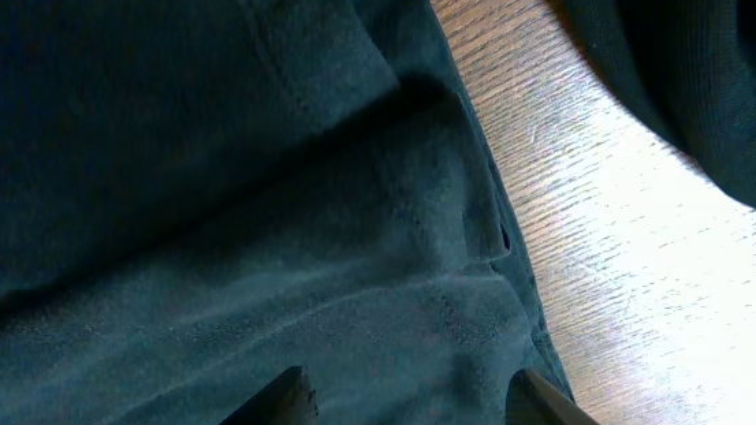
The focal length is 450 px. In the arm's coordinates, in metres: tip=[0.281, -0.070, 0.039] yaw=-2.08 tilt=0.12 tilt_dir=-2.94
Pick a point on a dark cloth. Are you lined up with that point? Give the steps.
Dark cloth: pixel (246, 223)
Where the gripper would land: (399, 287)
Offset right in the image ≈ -0.040 m
Offset up in the image ≈ 0.020 m
Image right, in the arm's axes = (cos(yaw), sin(yaw)) = (cos(-2.08), sin(-2.08)) = (-0.487, -0.873)
Image up, in the arm's axes = (-sin(yaw), cos(yaw)) = (0.873, -0.487)
Move = offset right × image right + offset up × image up = -0.040 × (-0.487, -0.873) + 0.020 × (0.873, -0.487) = (0.037, 0.025) m
Target = tip + move = (0.281, -0.070) + (0.037, 0.025) = (0.318, -0.045) m
Length of the move = √(0.037² + 0.025²) = 0.045 m
Lined up (within 0.02 m)? 0.045 ≥ 0.02, so no
